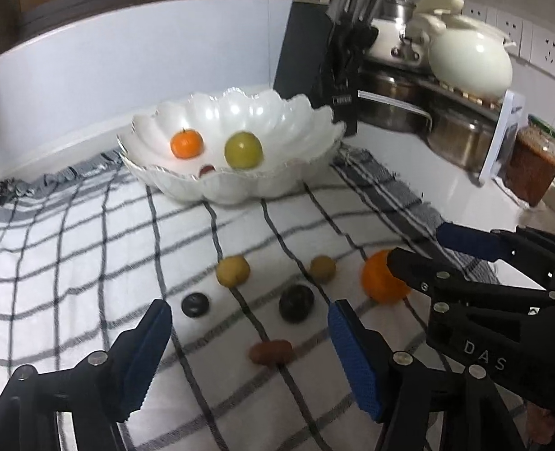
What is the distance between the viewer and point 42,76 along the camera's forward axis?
0.267 m

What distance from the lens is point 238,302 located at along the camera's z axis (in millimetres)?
208

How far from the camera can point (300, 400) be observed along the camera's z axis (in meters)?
0.153

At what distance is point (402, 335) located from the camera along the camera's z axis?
0.616 ft

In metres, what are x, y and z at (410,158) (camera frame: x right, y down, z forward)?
(0.222, -0.111, 0.413)

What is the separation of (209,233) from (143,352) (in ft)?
0.631

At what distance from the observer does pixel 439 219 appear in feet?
0.936

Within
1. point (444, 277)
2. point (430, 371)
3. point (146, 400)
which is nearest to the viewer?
point (430, 371)

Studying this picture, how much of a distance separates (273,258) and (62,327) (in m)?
0.201

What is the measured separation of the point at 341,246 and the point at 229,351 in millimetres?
141

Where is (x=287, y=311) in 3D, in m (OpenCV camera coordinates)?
(0.008, 0.061, 0.190)

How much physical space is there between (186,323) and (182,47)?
433 mm

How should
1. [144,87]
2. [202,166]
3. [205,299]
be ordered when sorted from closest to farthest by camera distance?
[205,299], [202,166], [144,87]

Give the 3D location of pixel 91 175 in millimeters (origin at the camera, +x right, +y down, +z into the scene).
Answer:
(-281, -79, 349)

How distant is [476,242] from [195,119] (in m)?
0.408

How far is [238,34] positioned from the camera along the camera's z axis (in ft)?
1.364

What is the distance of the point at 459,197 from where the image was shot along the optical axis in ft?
1.109

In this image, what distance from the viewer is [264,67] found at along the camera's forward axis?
1.593 feet

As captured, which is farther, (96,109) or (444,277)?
(96,109)

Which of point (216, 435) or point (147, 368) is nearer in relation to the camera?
point (147, 368)

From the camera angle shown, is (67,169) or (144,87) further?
(144,87)

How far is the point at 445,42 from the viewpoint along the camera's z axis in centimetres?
29.4

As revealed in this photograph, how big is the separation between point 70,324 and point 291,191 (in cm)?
26.8
